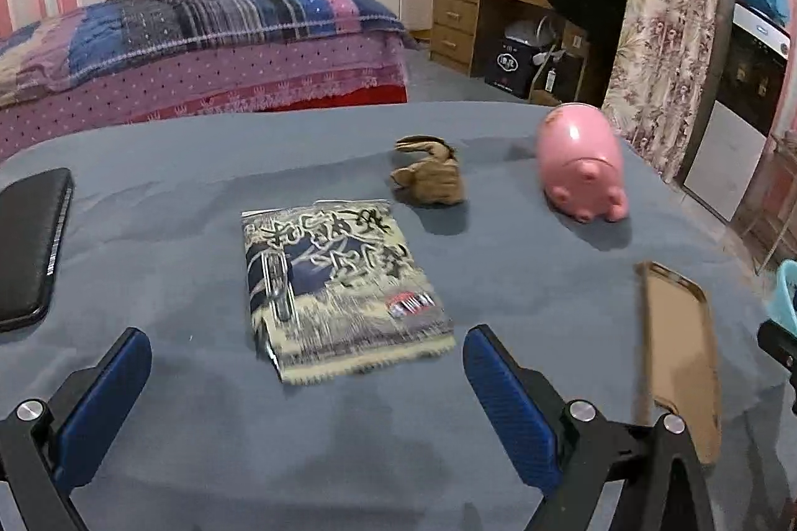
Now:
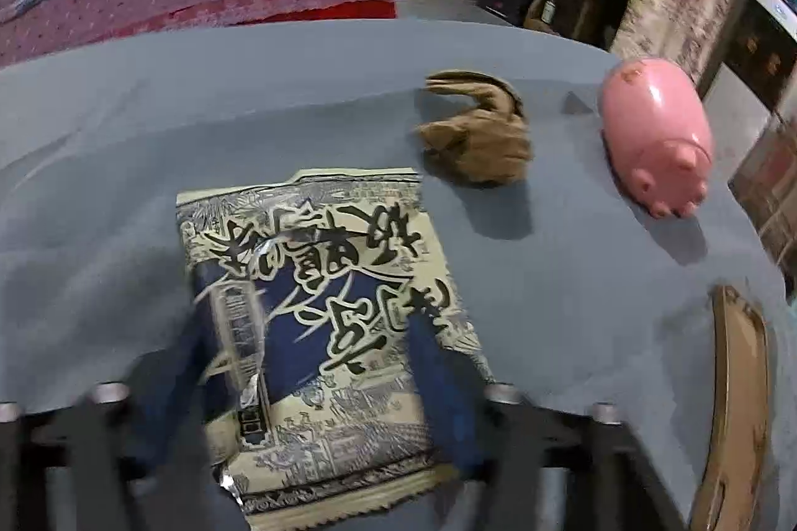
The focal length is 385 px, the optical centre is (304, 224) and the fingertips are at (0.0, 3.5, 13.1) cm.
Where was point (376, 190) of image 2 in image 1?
[362, 205]
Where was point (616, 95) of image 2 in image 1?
[541, 138]
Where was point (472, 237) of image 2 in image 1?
[423, 234]
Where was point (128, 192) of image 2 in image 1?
[210, 210]
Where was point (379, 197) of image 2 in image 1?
[363, 207]
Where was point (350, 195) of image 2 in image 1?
[346, 206]
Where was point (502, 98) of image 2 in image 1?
[439, 148]
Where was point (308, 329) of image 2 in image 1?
[318, 266]
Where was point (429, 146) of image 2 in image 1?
[398, 185]
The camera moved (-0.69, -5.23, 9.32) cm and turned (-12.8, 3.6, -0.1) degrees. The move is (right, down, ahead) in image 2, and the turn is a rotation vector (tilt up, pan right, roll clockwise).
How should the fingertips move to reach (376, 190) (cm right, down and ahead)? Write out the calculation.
Match in image 1: (362, 205)
Lens distortion: small
With the camera's turn undone = (362, 205) rotated by (12.8, -3.6, 0.1) degrees = (339, 117)
Disparity in y = 117 - 190 = -73 px
Pixels from centre = 117 - 224 = -107 px
Depth = (focal length * move down - pixels from centre * move ahead) / disparity = (385 * (-5.23) - (-107) * 9.32) / (-73) = (-2013.55 - (-997.24)) / (-73) = -1016.31 / (-73) = 13.9 cm
Right of the camera = (x - centre x) * depth / focal length = (376 - 304) * 13.9 / 385 = 2.6 cm
Down from the camera = (y - centre y) * depth / focal length = (190 - 224) * 13.9 / 385 = -1.2 cm
Offset = (right, down, depth) - fingertips = (2.6, -1.2, 13.9) - (0.0, 3.5, 13.1) = (2.6, -4.7, 0.8) cm
Would closing now pinch that exact spot? no
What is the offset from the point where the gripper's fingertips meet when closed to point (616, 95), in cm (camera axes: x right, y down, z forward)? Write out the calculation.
Match in image 1: (541, 138)
Lens distortion: too large to triangulate
Depth: about 16.1 cm
Right of the camera: about 18.4 cm
Down from the camera: about -7.6 cm
Offset = (right, down, depth) - fingertips = (18.4, -7.6, 16.1) - (0.0, 3.5, 13.1) = (18.4, -11.1, 3.0) cm
Would closing now pinch that exact spot? no
